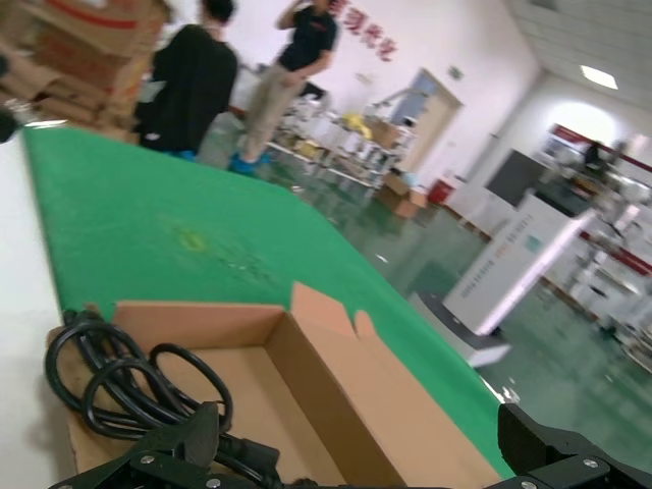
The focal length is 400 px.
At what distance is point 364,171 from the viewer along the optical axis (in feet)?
18.410

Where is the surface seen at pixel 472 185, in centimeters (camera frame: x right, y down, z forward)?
(254.2, -107.8, 703.5)

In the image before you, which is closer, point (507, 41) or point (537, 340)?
point (537, 340)

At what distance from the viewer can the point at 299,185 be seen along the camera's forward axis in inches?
166.00

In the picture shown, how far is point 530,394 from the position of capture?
2.783m

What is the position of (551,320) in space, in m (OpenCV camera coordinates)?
(2.758, 0.907, 4.890)

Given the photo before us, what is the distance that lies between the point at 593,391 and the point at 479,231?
3.751 meters

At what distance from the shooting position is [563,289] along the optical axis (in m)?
2.530

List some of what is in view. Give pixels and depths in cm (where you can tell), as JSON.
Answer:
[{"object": "box wall", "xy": [336, 398], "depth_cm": 37.2}, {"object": "cord", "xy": [113, 378]}]

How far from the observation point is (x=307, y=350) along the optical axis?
15.90 inches

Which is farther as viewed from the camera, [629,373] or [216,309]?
[629,373]

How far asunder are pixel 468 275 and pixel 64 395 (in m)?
2.374

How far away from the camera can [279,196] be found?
912 mm

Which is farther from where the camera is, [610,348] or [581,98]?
[581,98]

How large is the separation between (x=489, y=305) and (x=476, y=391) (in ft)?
5.957

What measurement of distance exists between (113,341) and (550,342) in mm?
4588

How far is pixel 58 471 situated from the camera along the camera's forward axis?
0.245m

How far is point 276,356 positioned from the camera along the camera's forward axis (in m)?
0.426
